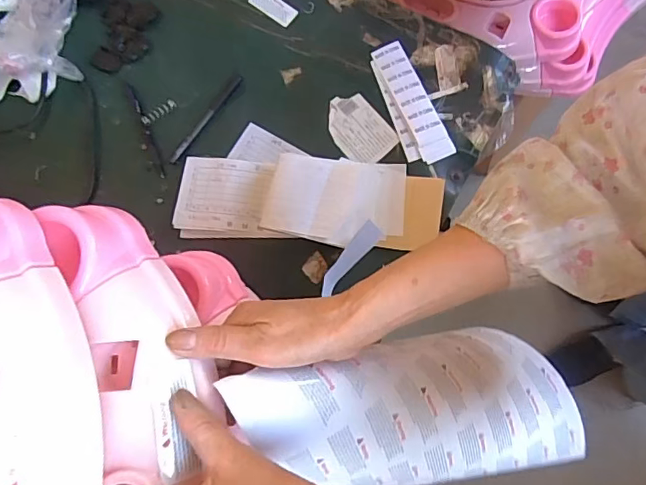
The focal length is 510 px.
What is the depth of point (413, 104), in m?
0.64
